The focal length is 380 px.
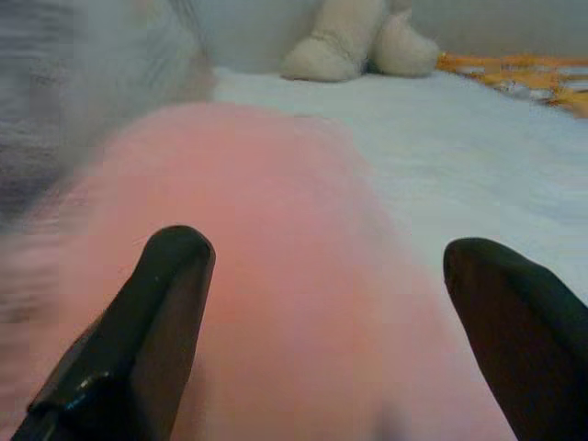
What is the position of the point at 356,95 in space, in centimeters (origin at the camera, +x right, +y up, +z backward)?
(14.8, 32.1, -94.4)

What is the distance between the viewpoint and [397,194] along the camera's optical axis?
51.2cm

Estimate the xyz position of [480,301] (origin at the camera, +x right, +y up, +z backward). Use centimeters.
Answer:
(4.3, -1.9, -8.8)

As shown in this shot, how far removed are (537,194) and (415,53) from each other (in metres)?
0.74

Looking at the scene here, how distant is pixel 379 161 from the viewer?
2.001ft

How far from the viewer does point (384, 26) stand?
1118 mm

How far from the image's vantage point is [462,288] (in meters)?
0.10

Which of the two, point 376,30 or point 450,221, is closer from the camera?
point 450,221

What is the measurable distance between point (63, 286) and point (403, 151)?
59.8cm

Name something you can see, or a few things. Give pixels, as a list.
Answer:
- pillow (277,231)

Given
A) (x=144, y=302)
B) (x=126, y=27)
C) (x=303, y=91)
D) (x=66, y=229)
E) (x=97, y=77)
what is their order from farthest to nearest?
(x=303, y=91), (x=126, y=27), (x=97, y=77), (x=66, y=229), (x=144, y=302)

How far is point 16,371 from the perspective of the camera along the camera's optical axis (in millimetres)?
131

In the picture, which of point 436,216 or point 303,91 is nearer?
point 436,216

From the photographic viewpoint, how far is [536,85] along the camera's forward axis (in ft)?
3.47

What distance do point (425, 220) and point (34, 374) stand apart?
16.27 inches

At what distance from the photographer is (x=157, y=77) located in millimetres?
619

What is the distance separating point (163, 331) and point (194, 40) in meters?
1.09

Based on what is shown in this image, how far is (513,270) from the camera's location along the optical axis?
0.259ft
